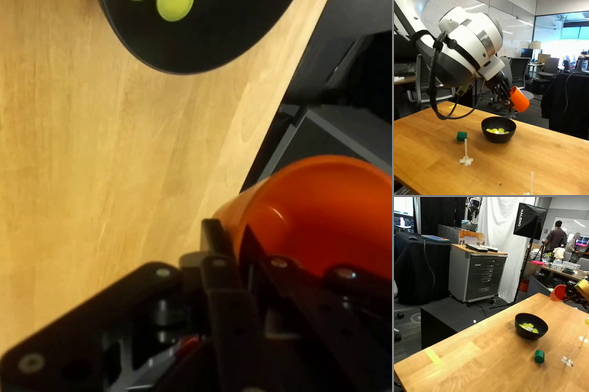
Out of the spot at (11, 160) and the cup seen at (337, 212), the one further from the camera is the spot at (11, 160).
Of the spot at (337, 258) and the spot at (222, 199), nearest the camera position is the spot at (337, 258).
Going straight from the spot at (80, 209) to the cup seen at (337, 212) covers 11.8 inches.
